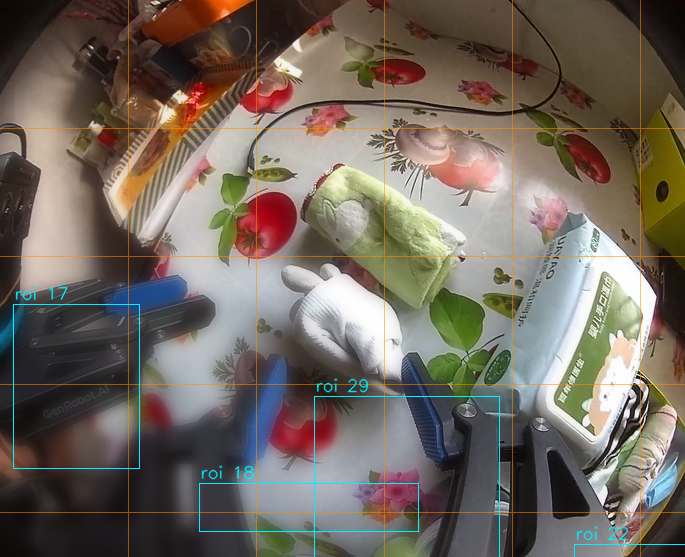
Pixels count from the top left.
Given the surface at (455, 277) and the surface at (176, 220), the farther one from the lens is the surface at (176, 220).
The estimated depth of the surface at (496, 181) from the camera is 18cm.
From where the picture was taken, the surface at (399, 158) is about 21cm away.
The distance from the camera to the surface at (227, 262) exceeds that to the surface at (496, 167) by 5cm.
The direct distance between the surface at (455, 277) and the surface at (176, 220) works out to 31cm.
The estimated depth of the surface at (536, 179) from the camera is 17cm.
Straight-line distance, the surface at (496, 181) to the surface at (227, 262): 25cm.
